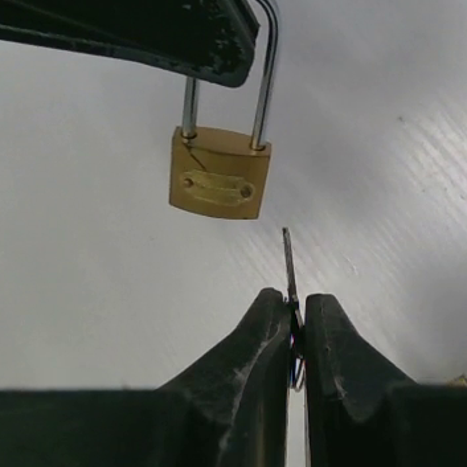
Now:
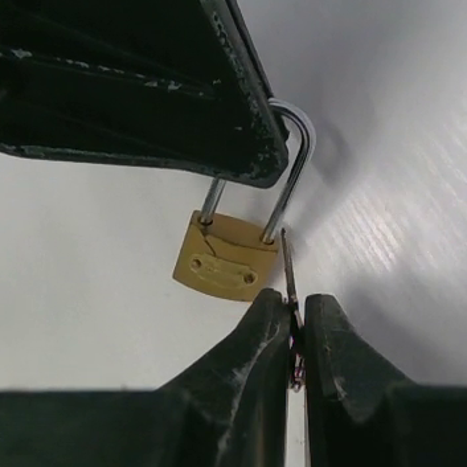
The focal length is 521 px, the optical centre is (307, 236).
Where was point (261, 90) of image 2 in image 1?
moved
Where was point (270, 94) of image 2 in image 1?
moved
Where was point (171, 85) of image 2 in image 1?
moved
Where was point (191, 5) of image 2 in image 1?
moved
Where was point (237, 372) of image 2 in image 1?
on the gripper
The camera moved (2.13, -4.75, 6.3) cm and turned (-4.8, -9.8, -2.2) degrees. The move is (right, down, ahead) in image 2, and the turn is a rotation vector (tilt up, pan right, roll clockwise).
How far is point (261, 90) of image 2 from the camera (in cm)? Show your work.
Same point in image 1: it moved, so can't triangulate
Estimated depth ≈ 13.3 cm
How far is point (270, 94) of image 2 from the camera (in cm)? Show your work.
Same point in image 1: it moved, so can't triangulate
Estimated depth ≈ 14.2 cm
